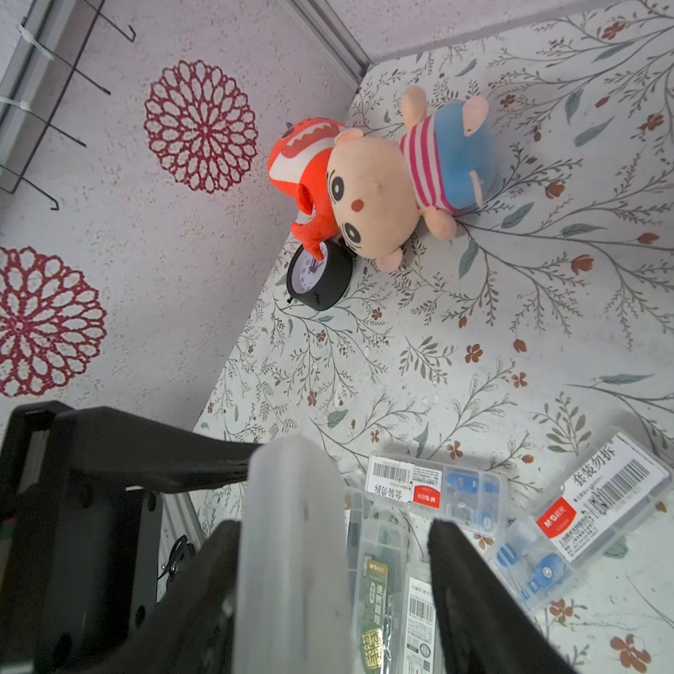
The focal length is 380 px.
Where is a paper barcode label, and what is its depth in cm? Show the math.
Pixel: (619, 476)
Opposite edges: (548, 537), (647, 452)
Span in pixels = √((647 − 548)² + (537 − 452)²) = 130 px
Real span ≈ 7.7 cm
Distance from the camera = focal length × real span / span in pixels = 380 × 7.7 / 130 = 22.5 cm
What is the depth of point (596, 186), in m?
0.305
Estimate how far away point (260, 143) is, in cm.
63.7
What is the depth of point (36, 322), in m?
0.544
